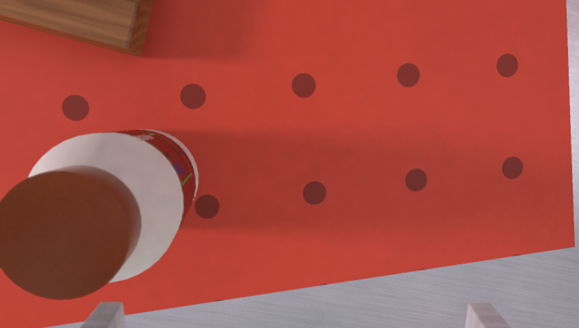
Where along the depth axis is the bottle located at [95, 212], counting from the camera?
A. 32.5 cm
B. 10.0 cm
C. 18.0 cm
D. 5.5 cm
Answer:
B
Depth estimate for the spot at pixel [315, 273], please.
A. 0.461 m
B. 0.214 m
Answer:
B
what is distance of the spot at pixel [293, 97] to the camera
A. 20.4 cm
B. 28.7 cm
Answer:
A
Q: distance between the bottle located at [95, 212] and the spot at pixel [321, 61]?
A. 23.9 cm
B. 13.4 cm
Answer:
B
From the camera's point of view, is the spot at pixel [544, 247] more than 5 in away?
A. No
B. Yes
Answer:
B
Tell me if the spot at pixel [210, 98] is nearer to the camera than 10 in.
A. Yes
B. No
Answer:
A
